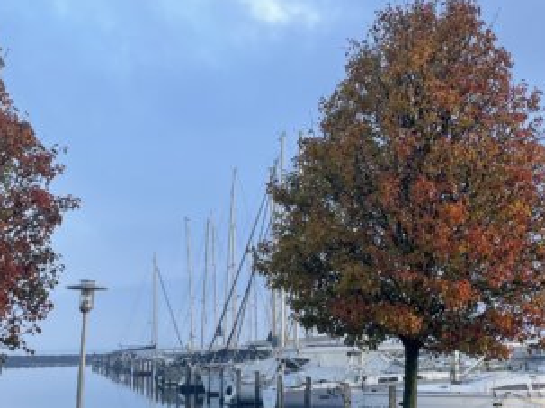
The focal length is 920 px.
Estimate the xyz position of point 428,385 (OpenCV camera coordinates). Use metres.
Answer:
(6.17, 7.17, 35.95)

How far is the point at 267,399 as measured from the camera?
44674mm

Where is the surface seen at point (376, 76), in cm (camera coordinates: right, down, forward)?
(181, -222, 1589)

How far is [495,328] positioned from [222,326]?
64430 mm

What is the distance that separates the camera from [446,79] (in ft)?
50.6

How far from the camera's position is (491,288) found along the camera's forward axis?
14.8m

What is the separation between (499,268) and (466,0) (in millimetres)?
5067

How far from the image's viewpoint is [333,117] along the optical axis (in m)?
16.4

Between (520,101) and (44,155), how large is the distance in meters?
8.01

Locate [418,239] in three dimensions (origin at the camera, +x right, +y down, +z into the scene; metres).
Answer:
(2.30, 0.57, 14.40)

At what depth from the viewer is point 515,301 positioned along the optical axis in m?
15.1

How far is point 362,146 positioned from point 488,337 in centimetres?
379

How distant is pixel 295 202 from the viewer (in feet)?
53.3

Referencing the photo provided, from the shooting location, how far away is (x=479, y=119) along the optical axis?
15.4 m

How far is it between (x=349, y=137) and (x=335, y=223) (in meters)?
1.45

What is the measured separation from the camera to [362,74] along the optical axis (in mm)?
16143

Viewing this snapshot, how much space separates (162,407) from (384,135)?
56399mm

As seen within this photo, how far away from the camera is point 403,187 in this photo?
15.0 meters
